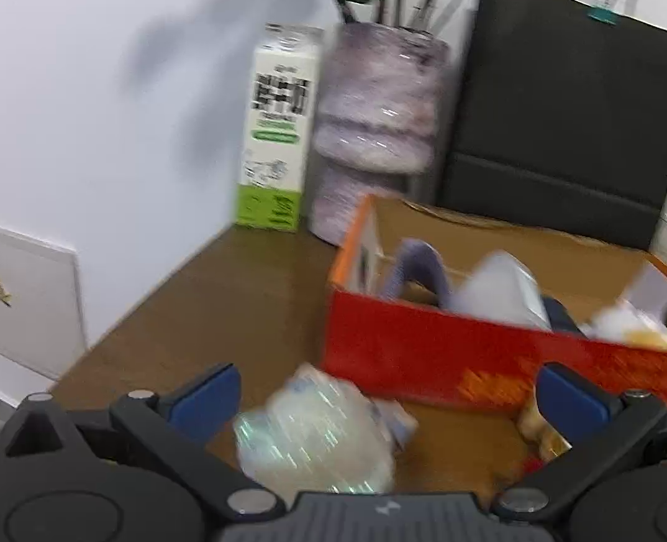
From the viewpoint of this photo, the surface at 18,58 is 63 cm away.
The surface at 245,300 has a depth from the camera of 39 cm.
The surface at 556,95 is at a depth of 42 cm.
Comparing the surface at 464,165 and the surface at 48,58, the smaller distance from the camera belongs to the surface at 464,165.
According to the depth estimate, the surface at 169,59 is 59 cm from the camera.
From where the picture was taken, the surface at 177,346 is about 31 cm away.
